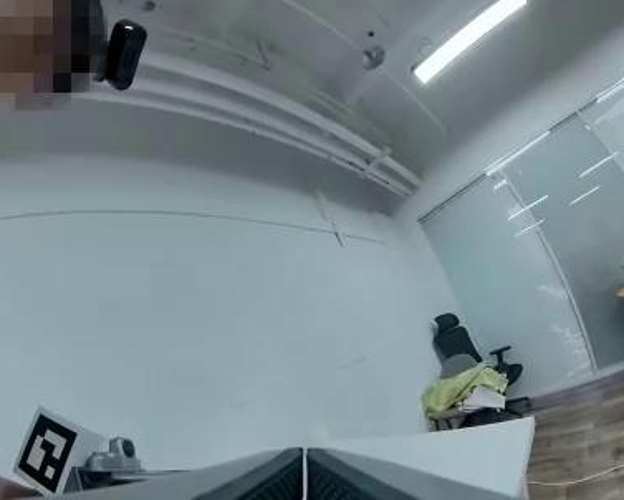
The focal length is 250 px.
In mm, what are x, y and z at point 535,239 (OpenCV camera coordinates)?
(2038, -218, 1909)

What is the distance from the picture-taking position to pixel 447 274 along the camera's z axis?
2.52 m

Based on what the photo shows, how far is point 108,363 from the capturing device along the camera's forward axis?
2.367 ft

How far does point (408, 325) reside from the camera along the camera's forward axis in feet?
6.57

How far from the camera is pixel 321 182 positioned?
247.8cm

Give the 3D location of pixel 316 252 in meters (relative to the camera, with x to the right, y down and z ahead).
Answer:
(0.035, 0.016, 1.806)

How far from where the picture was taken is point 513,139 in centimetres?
211.5

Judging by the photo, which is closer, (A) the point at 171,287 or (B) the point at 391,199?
(A) the point at 171,287

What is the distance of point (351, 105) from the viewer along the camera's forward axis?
252.2 cm

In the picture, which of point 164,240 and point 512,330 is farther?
point 512,330

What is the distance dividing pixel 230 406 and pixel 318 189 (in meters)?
1.93

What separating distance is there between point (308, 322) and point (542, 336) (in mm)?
2179

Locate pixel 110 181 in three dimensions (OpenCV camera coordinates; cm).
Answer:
(-109.1, -43.7, 119.1)

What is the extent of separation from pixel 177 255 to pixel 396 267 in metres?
1.96

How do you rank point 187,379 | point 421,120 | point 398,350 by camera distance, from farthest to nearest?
1. point 421,120
2. point 398,350
3. point 187,379

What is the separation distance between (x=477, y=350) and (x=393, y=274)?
1213 millimetres

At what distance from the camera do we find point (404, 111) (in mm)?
2739

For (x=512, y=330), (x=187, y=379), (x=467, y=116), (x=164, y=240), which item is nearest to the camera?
(x=187, y=379)

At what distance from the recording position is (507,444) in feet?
1.19

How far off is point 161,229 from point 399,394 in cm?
182.2

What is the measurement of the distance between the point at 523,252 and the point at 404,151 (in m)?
1.76

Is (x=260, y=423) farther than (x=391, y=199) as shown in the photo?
No

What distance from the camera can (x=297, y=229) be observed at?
182.7 centimetres
